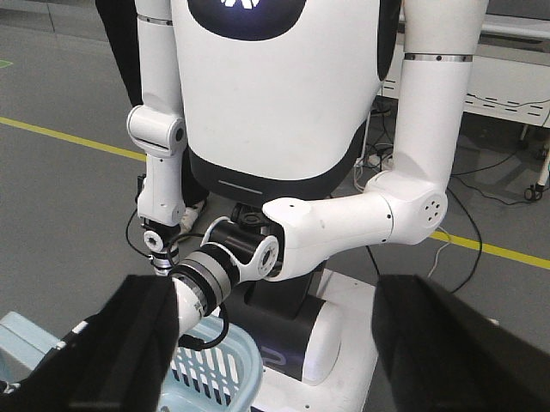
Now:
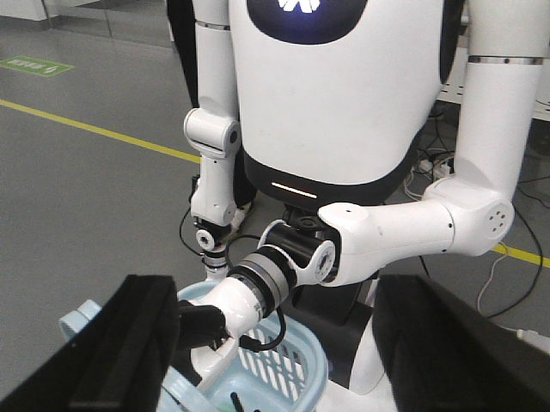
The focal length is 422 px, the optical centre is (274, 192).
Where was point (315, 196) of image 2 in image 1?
[261, 193]
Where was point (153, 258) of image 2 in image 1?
[101, 262]
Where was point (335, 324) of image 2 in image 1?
[287, 318]
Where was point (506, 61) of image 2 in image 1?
[438, 58]
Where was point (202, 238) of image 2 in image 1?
[150, 239]
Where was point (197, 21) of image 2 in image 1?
[138, 16]
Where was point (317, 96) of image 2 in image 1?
[260, 92]
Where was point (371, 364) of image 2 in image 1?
[322, 355]
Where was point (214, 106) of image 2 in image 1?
[158, 103]
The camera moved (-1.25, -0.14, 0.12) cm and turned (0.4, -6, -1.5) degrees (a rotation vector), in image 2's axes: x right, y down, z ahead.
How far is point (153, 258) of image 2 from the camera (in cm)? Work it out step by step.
Match in image 1: (101, 262)
Lens distortion: small
Without the rotation = (101, 262) rotated by (-0.4, 6, 1.5) degrees = (149, 259)
Parallax in x = 149 - 153 = -4 px, too small to triangulate
Depth by eye ≈ 170.8 cm
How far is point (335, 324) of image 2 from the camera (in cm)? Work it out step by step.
Match in image 1: (287, 318)
Lens distortion: small
Without the rotation = (287, 318) rotated by (-0.4, 6, 1.5) degrees = (328, 323)
Parallax in x = 328 - 335 = -7 px, too small to triangulate
Depth by eye ≈ 91.4 cm
